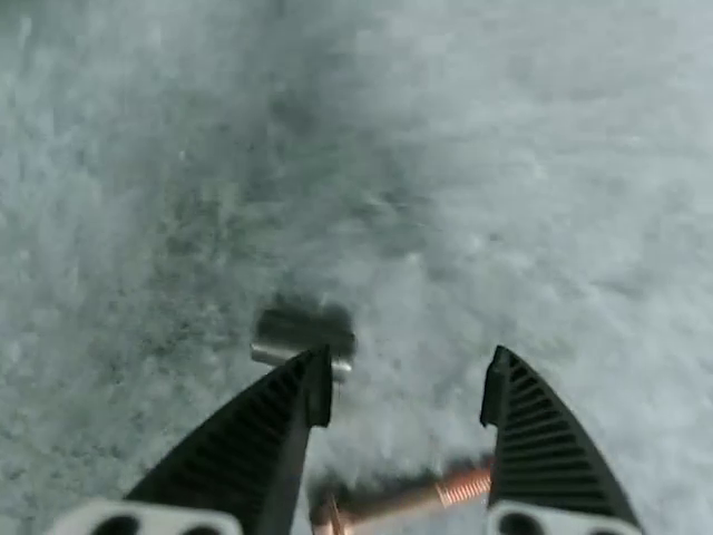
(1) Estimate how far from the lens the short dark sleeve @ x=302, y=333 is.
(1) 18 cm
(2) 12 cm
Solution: 1
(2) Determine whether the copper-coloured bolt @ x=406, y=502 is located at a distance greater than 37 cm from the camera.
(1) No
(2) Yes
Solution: 1
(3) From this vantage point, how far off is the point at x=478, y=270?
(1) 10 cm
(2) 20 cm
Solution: 2
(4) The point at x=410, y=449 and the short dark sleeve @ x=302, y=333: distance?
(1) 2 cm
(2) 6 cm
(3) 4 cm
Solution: 2
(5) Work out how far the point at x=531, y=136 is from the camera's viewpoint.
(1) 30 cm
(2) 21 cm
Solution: 2
